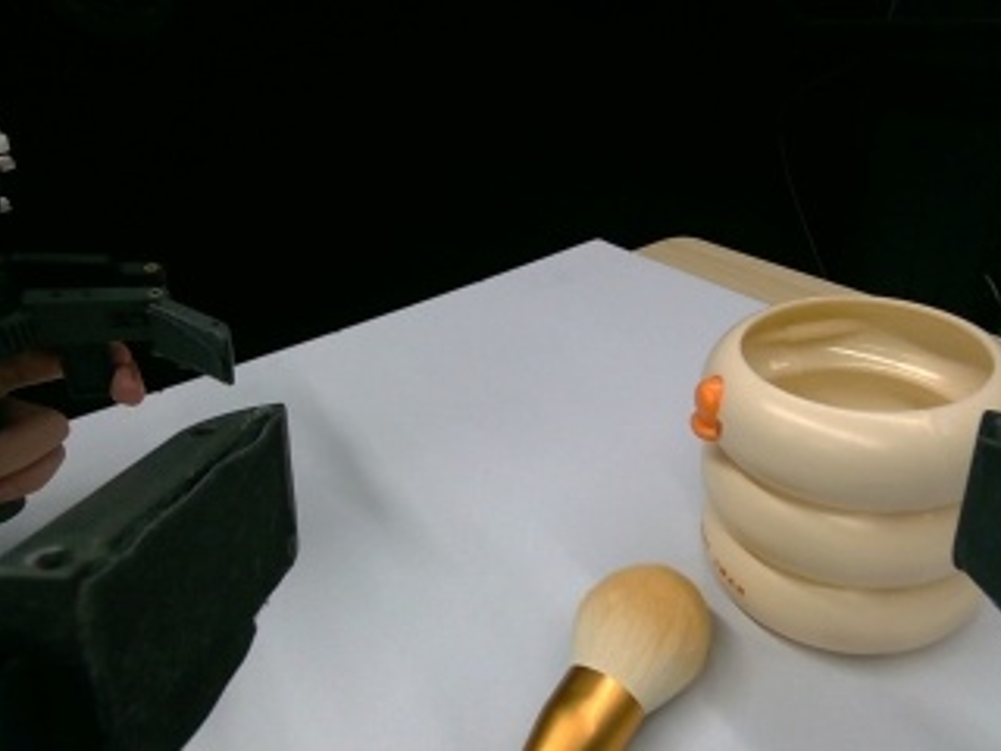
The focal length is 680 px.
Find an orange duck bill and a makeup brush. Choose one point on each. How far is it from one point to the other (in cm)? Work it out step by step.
Orange duck bill: at (708, 408), depth ≈ 22.5 cm
Makeup brush: at (620, 658), depth ≈ 21.7 cm
Difference across the image ≈ 8.5 cm
Depth difference = 22.5 - 21.7 = 0.8 cm
Total distance = √(difference across the image² + depth difference²) = √(8.5² + 0.8²) = 8.5 cm
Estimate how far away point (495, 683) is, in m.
0.247
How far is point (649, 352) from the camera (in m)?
0.437
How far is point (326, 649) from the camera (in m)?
0.270
